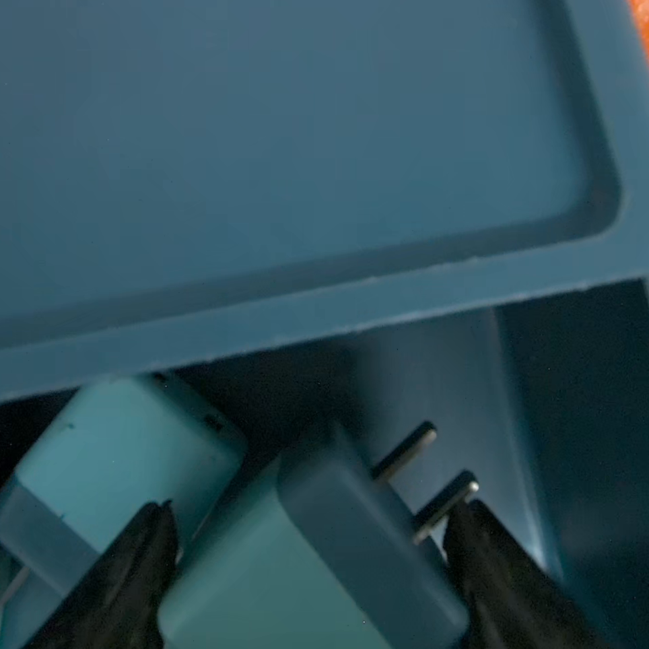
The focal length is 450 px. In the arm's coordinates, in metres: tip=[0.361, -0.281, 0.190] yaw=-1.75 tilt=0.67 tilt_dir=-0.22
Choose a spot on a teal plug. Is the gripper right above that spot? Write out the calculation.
Teal plug: at (297, 585)
Going straight down, the gripper lands at: (309, 521)
Offset right in the picture ≈ -0.003 m
Offset up in the picture ≈ -0.001 m
Picture right, in the arm's axes = (cos(yaw), sin(yaw)) = (cos(-1.75), sin(-1.75)) = (-0.178, -0.984)
Picture up, in the arm's axes = (-sin(yaw), cos(yaw)) = (0.984, -0.178)
Move = offset right × picture right + offset up × picture up = -0.003 × (-0.178, -0.984) + (-0.001) × (0.984, -0.178) = (0.000, 0.003) m
Goal = tip + move = (0.361, -0.281) + (0.000, 0.003) = (0.361, -0.278) m
Distance to move = √(0.000² + 0.003²) = 0.003 m
Lined up (within 0.02 m)? 0.003 < 0.02, so yes
